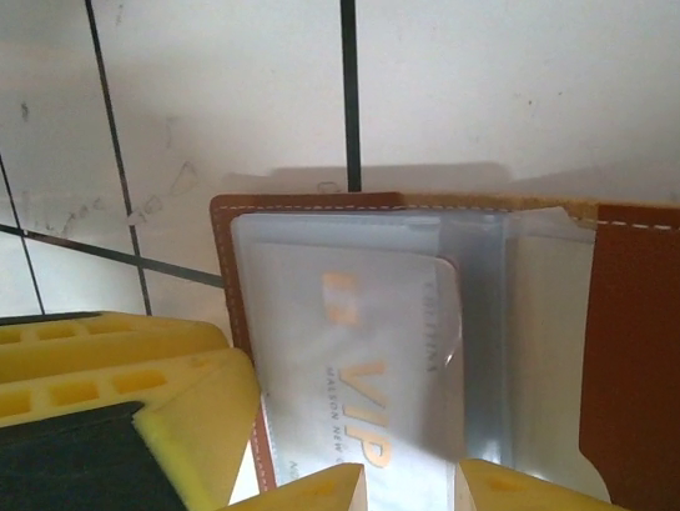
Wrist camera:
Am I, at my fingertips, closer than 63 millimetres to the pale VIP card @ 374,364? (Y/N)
Y.

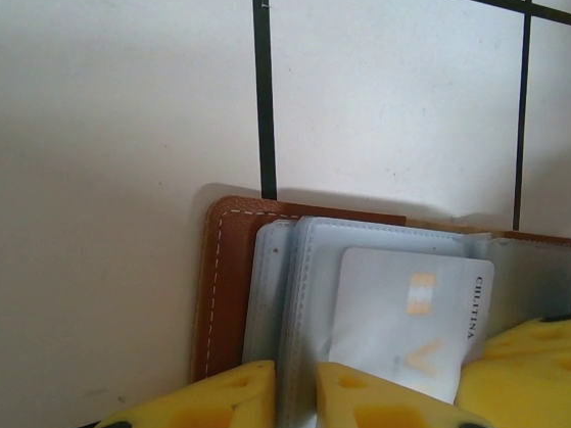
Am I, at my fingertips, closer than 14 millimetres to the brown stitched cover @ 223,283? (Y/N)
N.

